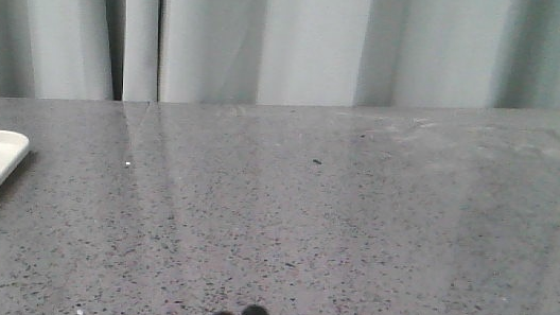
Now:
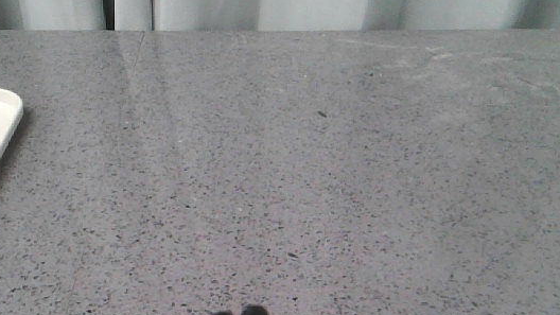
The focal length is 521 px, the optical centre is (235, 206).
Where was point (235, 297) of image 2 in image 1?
[231, 297]
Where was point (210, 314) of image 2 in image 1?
[206, 311]
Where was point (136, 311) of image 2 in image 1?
[127, 306]
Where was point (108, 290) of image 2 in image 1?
[100, 288]
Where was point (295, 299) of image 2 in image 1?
[293, 300]
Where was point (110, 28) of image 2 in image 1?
[118, 99]
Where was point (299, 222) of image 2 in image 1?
[296, 239]
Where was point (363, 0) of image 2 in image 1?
[352, 79]
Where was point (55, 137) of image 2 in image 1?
[57, 172]
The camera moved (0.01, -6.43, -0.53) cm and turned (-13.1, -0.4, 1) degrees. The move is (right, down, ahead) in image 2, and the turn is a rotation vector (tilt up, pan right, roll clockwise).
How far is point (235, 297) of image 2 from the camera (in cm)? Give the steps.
Same point in image 1: (231, 297)
Lens distortion: small
Without the rotation = (231, 297) rotated by (13.1, 0.4, -1) degrees = (235, 177)
Parallax in y = 177 - 297 = -120 px
Pixels from centre = 177 - 206 = -29 px
Depth = (focal length * move down - pixels from centre * move ahead) / parallax = (521 * (-6.43) - (-29) * (-0.53)) / (-120) = (-3350.03 - 15.37) / (-120) = -3365.4 / (-120) = 28.0 cm
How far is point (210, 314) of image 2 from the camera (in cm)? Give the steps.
Same point in image 1: (206, 311)
Lens distortion: small
Without the rotation = (206, 311) rotated by (13.1, 0.4, -1) degrees = (211, 191)
Parallax in y = 191 - 314 = -123 px
Pixels from centre = 191 - 206 = -15 px
Depth = (focal length * move down - pixels from centre * move ahead) / parallax = (521 * (-6.43) - (-15) * (-0.53)) / (-123) = (-3350.03 - 7.95) / (-123) = -3357.98 / (-123) = 27.3 cm
